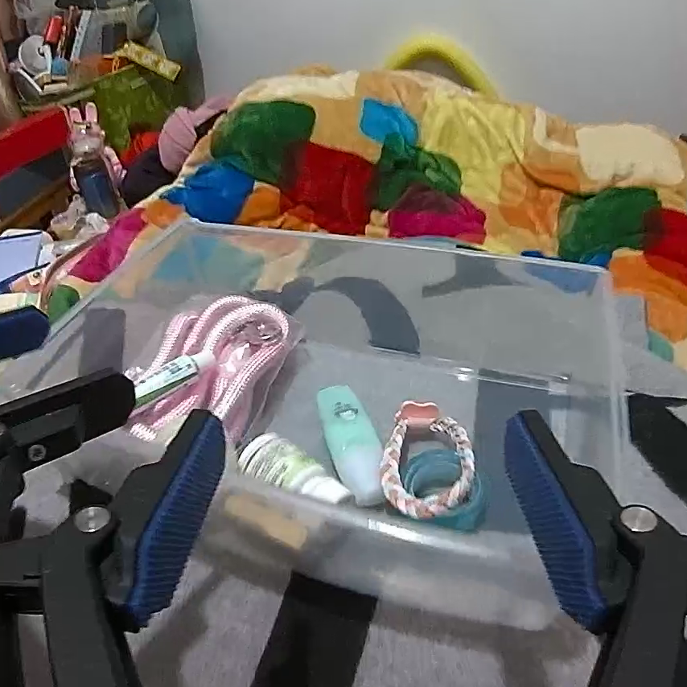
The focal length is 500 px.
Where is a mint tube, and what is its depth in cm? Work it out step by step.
Position in the image: (351, 442)
Edge pixels: (329, 455), (379, 436)
Apparent span = √((379 - 329)² + (455 - 436)²) = 53 px
Actual span ≈ 2.6 cm
Distance = focal length · actual span / apparent span = 500 · 2.6 / 53 = 24.5 cm
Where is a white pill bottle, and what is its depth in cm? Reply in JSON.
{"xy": [287, 464], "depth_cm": 19.8}
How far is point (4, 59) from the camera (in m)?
1.407
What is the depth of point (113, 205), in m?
1.050
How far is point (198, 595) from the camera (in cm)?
17.7
